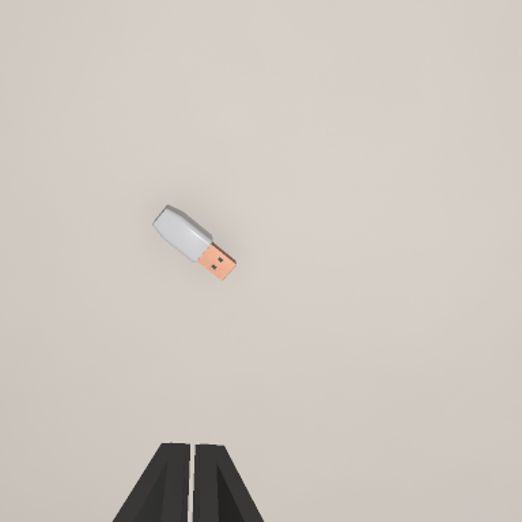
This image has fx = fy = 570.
How far does the TCP still need to travel forward to reach the level of the surface at (125,174)? Reply in plain English. Answer: Close to 105 millimetres.
Find the gripper displacement, left-right and up-down in the camera view, that aligns it with the surface at (477,34). Reply in plain English. Answer: Correction is 90 millimetres to the right and 90 millimetres up.
Operator check: the surface at (125,174) left or right of TCP? Reply in plain English. Answer: For the surface at (125,174), it's left.
200 millimetres forward along the gripper axis — would that still leave it short of the surface at (124,34)? True or false? Answer: false
Would the gripper still be short of the plug after advancing 50 millimetres in the direction it points? True or false? Answer: true
Determine the axial distance between the fingertips and the surface at (477,34). Reply in plain English. Answer: Approximately 101 millimetres.
